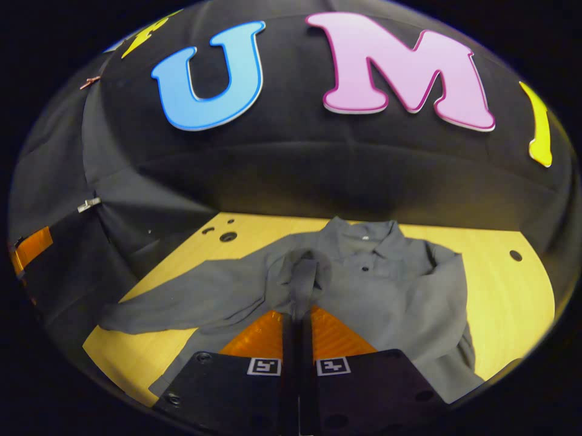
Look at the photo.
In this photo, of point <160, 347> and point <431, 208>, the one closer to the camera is point <160, 347>.
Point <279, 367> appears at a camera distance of 5.9 cm.
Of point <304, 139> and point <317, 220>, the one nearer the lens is point <304, 139>.
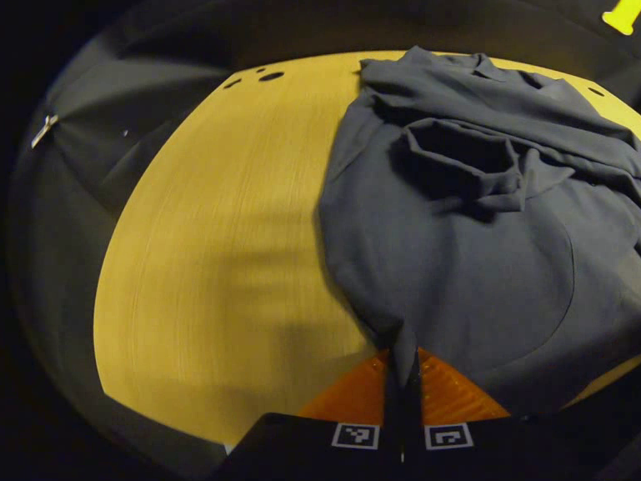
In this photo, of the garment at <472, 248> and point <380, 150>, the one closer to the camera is the garment at <472, 248>.
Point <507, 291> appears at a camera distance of 13.9 cm.
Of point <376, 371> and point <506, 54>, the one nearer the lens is point <376, 371>.
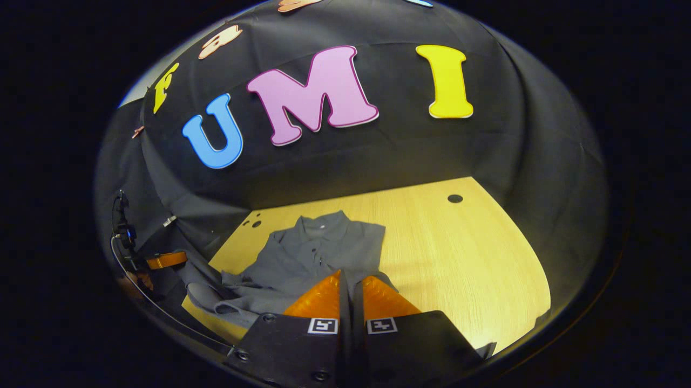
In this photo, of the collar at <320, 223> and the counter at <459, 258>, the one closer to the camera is the counter.
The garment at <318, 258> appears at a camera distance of 42.9 cm.
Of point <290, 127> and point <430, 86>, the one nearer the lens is point <430, 86>.
